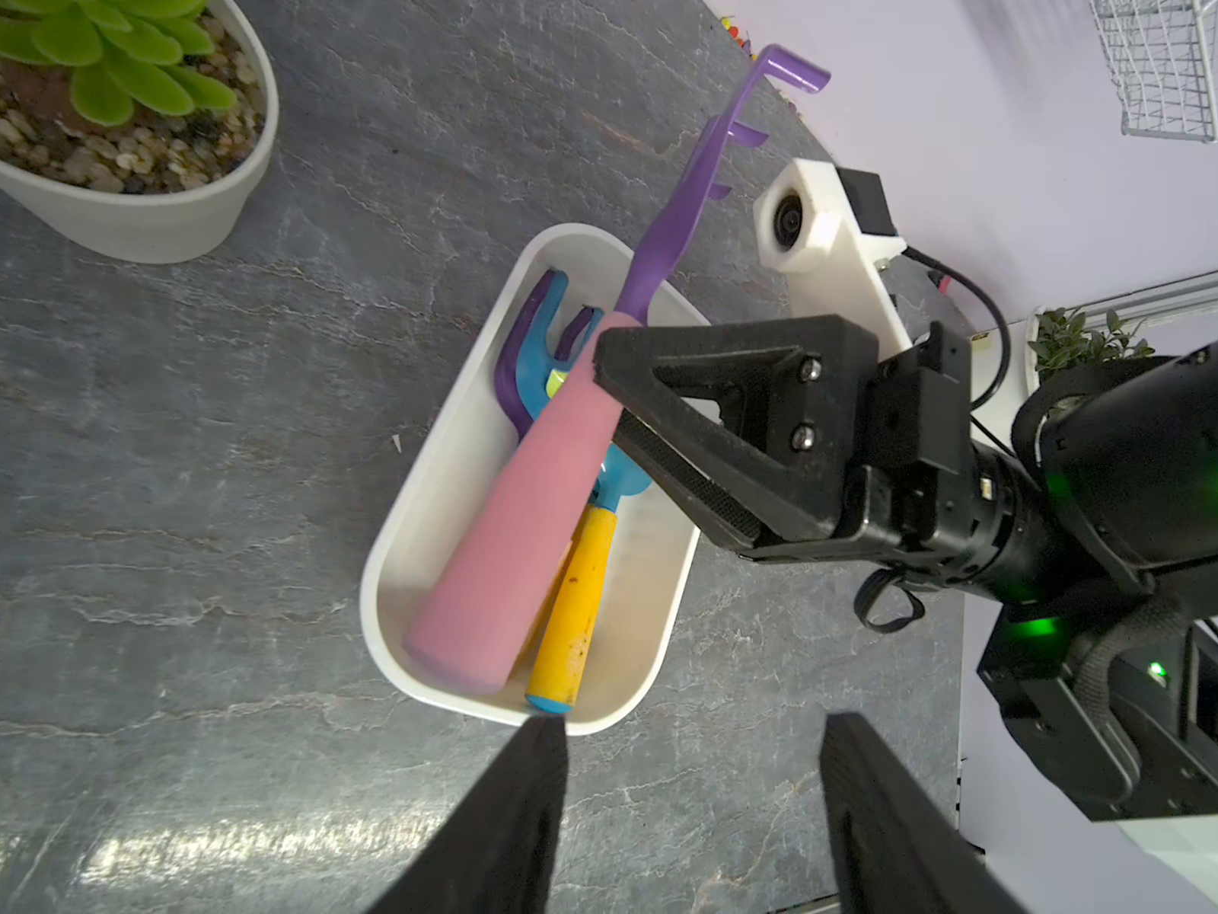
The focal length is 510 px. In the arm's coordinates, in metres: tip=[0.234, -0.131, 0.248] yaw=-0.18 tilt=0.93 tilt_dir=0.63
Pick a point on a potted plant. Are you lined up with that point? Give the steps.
Potted plant: at (113, 103)
Spot straight below the gripper: (686, 741)
Error right in the image ≈ -0.101 m
Error up in the image ≈ 0.149 m
Image right, in the arm's axes = (cos(yaw), sin(yaw)) = (cos(-0.18), sin(-0.18)) = (0.984, -0.179)
Image up, in the arm's axes = (-sin(yaw), cos(yaw)) = (0.179, 0.984)
Move = error right · image right + error up · image up = -0.101 · (0.984, -0.179) + 0.149 · (0.179, 0.984) = (-0.073, 0.165) m
Target = tip + move = (0.234, -0.131) + (-0.073, 0.165) = (0.161, 0.034) m
Distance to move = √((-0.073)² + 0.165²) = 0.180 m
Lined up (within 0.02 m)? 0.180 ≥ 0.02, so no
